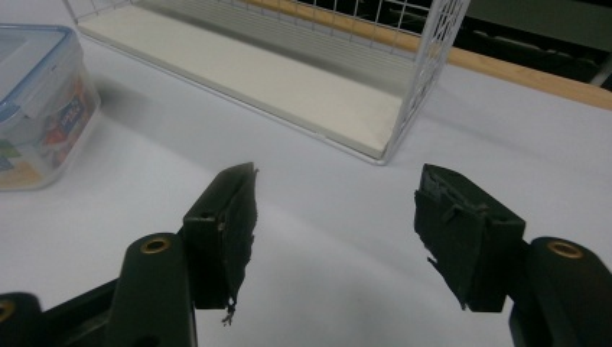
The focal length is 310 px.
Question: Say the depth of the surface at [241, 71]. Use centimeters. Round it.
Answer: Somewhere near 32 centimeters.

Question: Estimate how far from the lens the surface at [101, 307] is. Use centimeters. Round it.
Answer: The surface at [101, 307] sits about 7 centimeters away.

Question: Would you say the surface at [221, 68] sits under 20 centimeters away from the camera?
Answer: Nope

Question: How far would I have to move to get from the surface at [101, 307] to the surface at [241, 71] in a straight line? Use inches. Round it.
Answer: Best guess: 11 inches.

